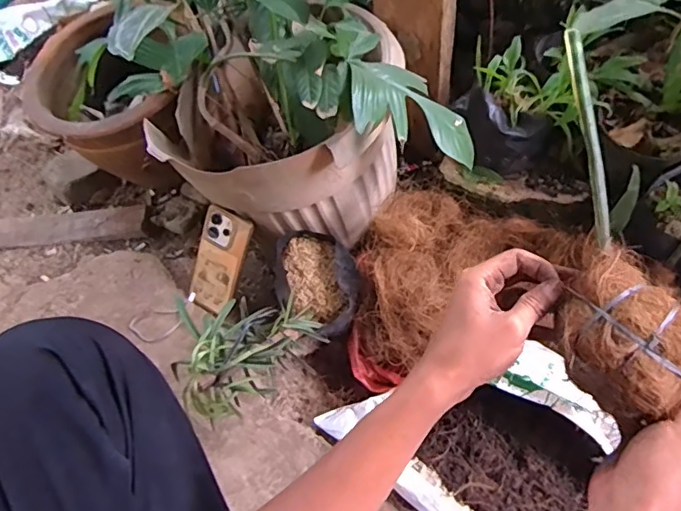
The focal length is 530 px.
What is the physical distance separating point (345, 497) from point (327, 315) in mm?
375

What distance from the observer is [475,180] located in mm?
843

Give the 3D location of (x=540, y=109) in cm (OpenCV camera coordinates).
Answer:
(30.0, -21.9, 78.9)

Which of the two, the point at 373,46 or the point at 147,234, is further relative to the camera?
the point at 147,234

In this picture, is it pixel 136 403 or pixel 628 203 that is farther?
pixel 628 203

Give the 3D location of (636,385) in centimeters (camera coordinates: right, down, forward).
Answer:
(20.2, 8.9, 35.8)

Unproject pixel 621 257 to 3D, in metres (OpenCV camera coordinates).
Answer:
(0.212, 0.002, 0.395)

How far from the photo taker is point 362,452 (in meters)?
0.390

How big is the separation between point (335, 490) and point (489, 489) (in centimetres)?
35.4

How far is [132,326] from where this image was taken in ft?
2.726

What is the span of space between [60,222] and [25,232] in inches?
2.83

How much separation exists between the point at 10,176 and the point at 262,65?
71.0 cm

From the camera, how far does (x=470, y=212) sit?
0.816 meters

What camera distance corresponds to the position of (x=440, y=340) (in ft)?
1.294

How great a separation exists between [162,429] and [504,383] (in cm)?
42.8

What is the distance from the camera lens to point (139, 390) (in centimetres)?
43.8

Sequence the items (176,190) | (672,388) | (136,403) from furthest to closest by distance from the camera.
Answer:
1. (176,190)
2. (136,403)
3. (672,388)

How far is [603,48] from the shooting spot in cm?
86.2

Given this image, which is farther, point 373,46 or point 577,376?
point 373,46

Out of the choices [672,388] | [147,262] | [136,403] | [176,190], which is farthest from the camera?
[176,190]

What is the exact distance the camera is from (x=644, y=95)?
0.806 m

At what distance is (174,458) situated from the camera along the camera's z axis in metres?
0.450

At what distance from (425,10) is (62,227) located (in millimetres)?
728
